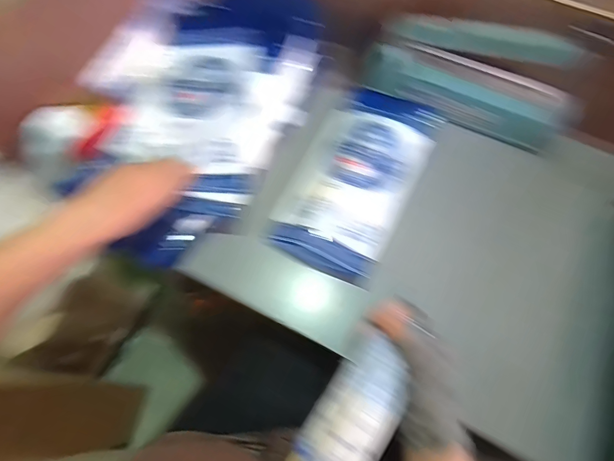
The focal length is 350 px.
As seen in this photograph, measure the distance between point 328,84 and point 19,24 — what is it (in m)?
1.516

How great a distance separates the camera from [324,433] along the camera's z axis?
330mm

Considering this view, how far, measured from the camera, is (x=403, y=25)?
508 mm

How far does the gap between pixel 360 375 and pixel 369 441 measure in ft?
0.186

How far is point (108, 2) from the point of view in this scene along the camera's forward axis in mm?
1490

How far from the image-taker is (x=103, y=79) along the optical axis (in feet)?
1.893

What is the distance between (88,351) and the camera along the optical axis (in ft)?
3.134

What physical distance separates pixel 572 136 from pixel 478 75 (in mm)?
159

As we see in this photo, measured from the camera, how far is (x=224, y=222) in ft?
1.612

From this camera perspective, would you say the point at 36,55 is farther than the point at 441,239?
Yes

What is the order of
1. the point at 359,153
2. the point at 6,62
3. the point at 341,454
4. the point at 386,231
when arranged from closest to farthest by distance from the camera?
the point at 341,454
the point at 386,231
the point at 359,153
the point at 6,62

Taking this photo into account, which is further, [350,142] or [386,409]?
[350,142]

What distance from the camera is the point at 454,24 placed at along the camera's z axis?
0.488m

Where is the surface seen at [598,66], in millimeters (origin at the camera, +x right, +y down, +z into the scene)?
(373, -209, 409)

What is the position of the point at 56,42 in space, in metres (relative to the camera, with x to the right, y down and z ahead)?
(-1.044, -0.795, 1.526)

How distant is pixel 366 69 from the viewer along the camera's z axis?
553 millimetres

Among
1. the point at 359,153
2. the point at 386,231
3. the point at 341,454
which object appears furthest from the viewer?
the point at 359,153

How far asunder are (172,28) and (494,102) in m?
0.531

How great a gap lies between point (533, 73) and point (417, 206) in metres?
0.250

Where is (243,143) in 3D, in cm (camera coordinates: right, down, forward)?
(-9.2, -13.2, 52.5)

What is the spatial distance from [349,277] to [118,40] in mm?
529

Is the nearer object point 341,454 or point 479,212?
point 341,454

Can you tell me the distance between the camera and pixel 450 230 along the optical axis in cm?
53.3
